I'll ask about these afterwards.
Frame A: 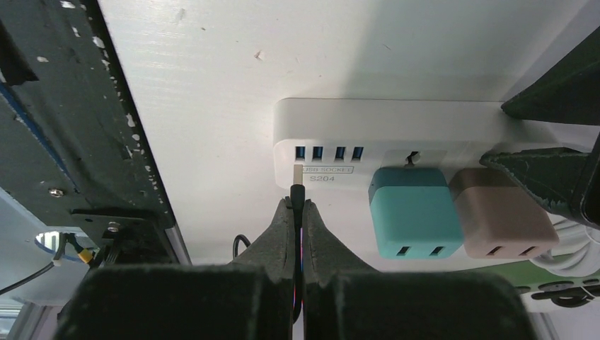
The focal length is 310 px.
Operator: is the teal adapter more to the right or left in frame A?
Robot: right
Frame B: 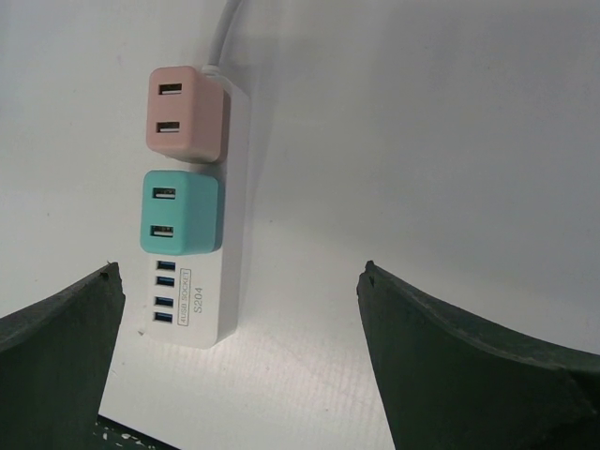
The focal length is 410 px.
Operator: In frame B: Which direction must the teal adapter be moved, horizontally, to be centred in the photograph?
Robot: right
